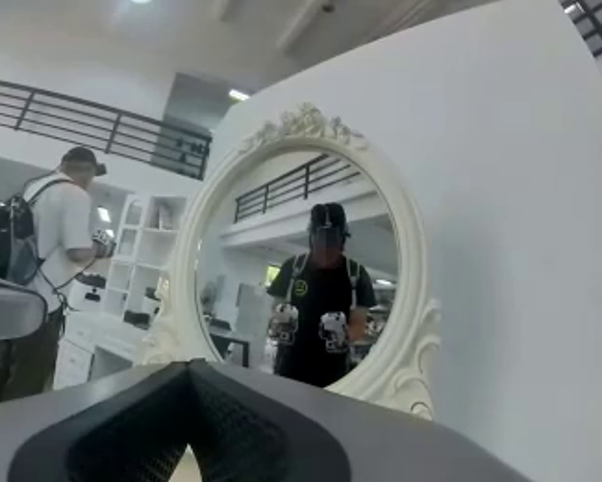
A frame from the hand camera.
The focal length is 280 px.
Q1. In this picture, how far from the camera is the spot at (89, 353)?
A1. Roughly 54.8 inches.

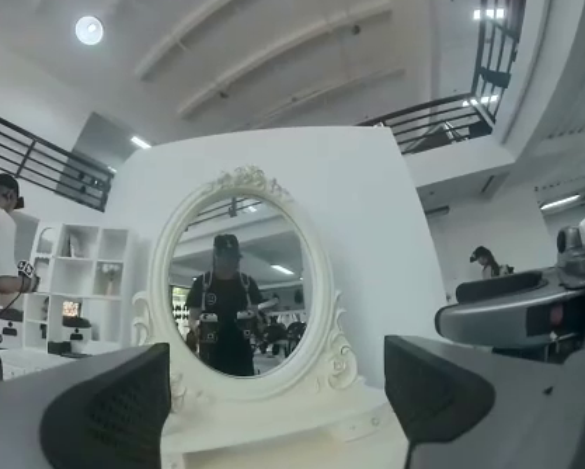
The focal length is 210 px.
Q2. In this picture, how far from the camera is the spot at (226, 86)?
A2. Roughly 139.1 inches.

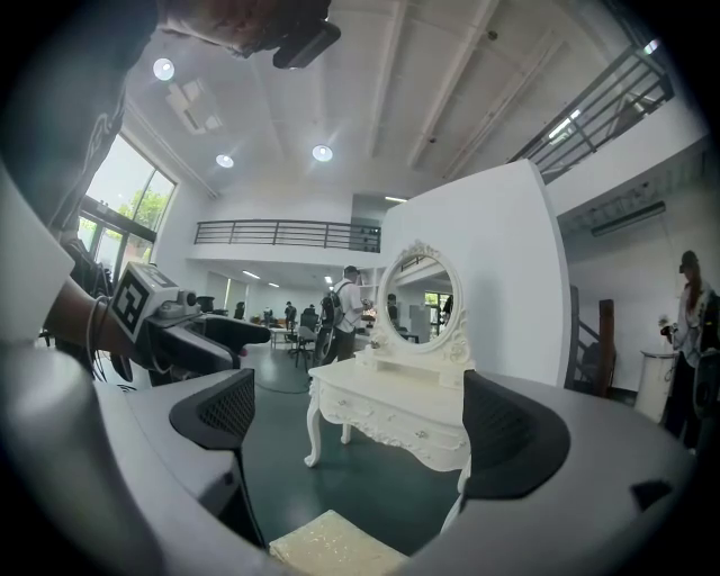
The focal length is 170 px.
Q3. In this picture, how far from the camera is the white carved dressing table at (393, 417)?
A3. Roughly 24.0 inches.

